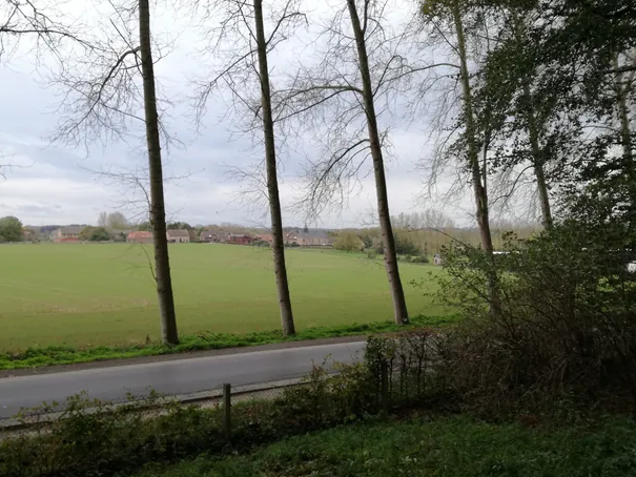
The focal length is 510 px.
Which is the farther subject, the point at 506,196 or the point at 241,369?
the point at 506,196

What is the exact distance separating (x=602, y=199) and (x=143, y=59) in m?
11.7

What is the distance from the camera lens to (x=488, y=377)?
313 inches

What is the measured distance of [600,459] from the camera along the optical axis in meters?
5.05

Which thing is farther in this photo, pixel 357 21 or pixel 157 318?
pixel 157 318

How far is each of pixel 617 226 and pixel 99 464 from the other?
8.10 metres

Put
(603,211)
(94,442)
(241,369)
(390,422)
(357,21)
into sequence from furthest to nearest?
1. (357,21)
2. (241,369)
3. (603,211)
4. (390,422)
5. (94,442)

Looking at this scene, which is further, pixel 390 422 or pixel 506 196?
pixel 506 196

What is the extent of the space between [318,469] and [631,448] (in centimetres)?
320

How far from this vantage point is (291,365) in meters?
11.3

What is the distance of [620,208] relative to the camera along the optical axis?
8627mm

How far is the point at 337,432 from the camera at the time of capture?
6.66 meters

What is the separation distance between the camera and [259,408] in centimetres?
680

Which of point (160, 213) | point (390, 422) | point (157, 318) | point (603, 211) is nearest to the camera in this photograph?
point (390, 422)

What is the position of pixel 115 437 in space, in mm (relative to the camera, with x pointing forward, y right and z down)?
(5494, -2235, 2194)

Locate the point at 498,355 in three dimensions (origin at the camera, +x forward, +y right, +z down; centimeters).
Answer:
(798, 280, 182)

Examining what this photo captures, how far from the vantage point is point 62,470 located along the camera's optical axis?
5161 mm

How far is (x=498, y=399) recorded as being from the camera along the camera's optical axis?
767 centimetres

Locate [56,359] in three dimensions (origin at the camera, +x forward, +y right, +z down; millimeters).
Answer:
(11656, -6145, 2852)

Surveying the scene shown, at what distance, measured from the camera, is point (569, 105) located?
10236mm

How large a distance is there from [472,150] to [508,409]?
5.70 meters

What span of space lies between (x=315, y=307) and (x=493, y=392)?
1791 centimetres

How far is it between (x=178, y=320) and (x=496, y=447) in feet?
52.8
